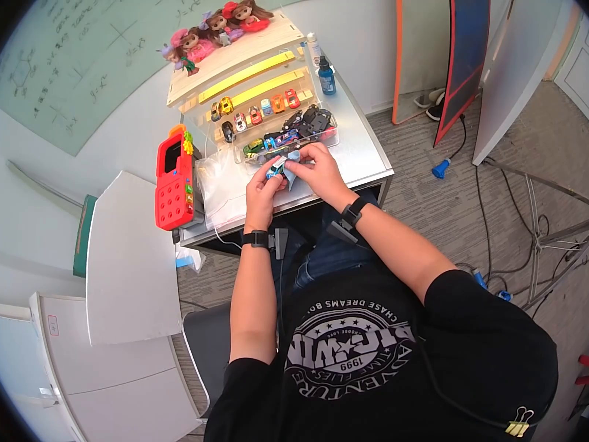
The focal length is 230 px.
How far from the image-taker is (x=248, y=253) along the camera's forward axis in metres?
0.450

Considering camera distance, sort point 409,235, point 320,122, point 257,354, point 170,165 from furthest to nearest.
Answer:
1. point 170,165
2. point 320,122
3. point 409,235
4. point 257,354

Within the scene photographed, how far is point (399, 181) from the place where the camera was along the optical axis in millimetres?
1161

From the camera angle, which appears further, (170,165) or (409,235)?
(170,165)

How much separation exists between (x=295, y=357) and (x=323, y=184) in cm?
32.1

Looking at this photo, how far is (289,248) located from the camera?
2.037 ft

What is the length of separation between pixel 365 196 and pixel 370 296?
13.46 inches

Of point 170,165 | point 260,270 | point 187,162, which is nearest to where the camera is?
point 260,270

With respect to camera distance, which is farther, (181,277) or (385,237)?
(181,277)

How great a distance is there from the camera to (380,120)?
135.7cm

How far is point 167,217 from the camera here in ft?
1.652

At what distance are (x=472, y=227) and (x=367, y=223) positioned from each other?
41.84 inches

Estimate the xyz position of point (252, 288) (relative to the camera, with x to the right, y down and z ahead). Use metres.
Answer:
(-0.080, 0.129, 0.417)

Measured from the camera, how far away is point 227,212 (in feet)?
1.791

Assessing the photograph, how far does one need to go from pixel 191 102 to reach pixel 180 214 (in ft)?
1.115

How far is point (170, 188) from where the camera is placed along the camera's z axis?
524 mm

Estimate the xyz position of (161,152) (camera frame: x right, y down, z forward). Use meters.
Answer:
(-0.404, -0.203, 0.578)

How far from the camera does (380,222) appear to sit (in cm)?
40.3

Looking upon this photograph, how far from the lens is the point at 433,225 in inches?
42.25

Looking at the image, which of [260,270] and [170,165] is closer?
[260,270]

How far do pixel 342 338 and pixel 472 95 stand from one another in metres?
1.790

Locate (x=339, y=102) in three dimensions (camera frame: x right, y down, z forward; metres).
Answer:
(0.126, -0.343, 0.581)

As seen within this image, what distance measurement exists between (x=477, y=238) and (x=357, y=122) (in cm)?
105.8
